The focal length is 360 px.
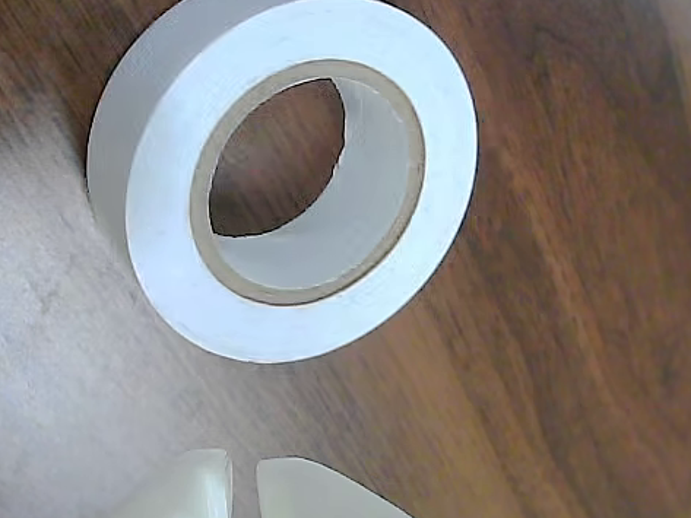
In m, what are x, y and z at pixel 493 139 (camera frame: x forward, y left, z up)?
(0.197, -0.077, 0.062)

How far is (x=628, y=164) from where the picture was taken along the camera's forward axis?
0.769 feet

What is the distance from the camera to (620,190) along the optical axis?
237mm

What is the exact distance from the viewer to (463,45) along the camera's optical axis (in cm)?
18.2

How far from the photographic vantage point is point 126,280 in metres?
0.15

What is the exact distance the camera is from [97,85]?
131 mm

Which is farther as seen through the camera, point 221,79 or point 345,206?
point 345,206

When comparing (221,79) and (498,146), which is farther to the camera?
(498,146)

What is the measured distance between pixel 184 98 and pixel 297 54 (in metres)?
0.04

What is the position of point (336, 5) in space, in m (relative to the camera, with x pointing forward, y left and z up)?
(0.117, 0.003, 0.078)

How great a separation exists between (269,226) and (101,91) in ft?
0.26

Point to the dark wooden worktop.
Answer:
(634, 301)

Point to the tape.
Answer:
(285,164)

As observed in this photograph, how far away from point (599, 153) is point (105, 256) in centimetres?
26.8

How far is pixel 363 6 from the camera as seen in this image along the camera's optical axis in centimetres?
12.0

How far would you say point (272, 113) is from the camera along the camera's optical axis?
0.514ft

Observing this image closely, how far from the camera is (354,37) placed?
122mm
